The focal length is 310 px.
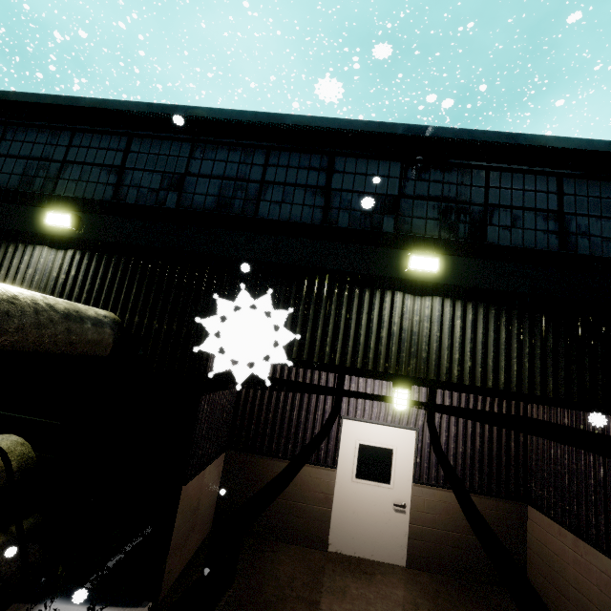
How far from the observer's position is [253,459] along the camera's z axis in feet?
20.7

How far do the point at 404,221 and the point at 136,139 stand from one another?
5245 millimetres

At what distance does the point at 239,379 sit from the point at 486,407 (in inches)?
280

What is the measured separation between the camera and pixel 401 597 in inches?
196

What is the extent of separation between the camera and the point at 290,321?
15.8ft

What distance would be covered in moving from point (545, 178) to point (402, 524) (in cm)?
685

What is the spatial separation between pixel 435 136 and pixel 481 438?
5.80 metres

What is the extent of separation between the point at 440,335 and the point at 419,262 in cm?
117

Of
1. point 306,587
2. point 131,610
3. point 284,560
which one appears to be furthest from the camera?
point 284,560

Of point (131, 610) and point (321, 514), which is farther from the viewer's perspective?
point (321, 514)

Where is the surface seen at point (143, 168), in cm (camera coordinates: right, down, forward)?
(-303, -256, 571)

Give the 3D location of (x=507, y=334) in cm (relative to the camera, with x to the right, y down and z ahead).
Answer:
(304, 44, 459)

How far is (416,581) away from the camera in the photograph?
5.42 meters

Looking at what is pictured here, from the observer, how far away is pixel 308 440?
6324 millimetres

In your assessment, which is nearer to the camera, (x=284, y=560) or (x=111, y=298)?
(x=111, y=298)

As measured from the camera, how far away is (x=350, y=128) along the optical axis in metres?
5.32

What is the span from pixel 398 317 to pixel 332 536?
15.0 feet

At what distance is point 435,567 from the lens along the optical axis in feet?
18.9

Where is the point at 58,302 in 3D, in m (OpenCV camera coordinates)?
(-3.14, -0.04, 3.88)

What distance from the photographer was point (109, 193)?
5645 mm

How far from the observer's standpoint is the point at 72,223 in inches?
207

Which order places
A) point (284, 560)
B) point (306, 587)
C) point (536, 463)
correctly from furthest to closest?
point (536, 463) → point (284, 560) → point (306, 587)

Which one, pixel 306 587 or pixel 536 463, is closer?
pixel 306 587
